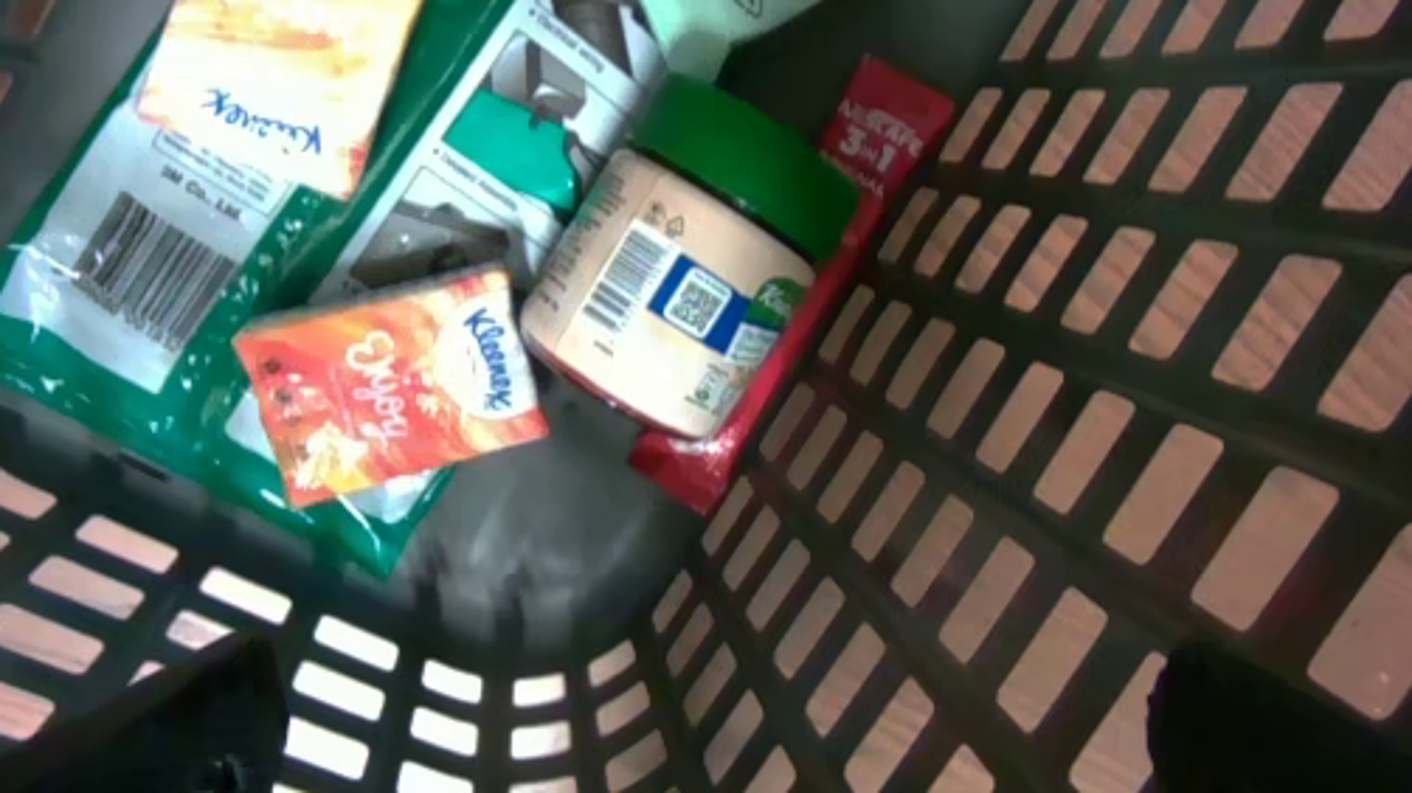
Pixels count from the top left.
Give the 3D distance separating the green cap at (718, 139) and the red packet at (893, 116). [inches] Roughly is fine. approximately 3in
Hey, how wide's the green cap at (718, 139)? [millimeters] approximately 22mm
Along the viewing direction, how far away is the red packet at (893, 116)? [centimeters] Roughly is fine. approximately 29cm
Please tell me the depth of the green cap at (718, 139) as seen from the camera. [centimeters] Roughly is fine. approximately 23cm
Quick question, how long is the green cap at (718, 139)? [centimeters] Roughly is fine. approximately 6cm
